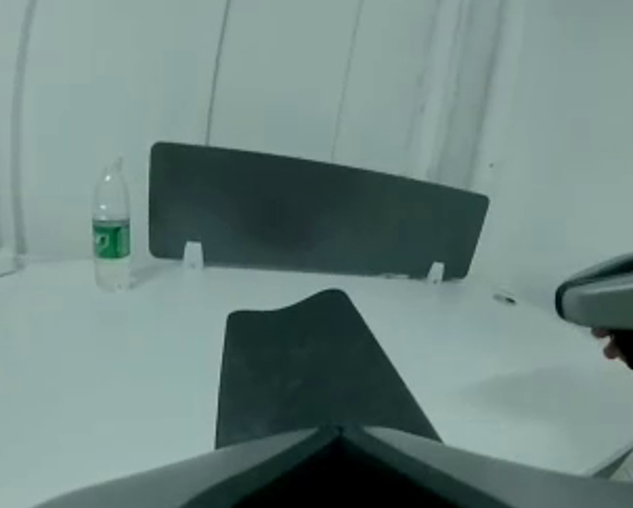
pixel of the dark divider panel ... <313, 213>
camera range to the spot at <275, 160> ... 62.6cm
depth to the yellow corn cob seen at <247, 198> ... not visible
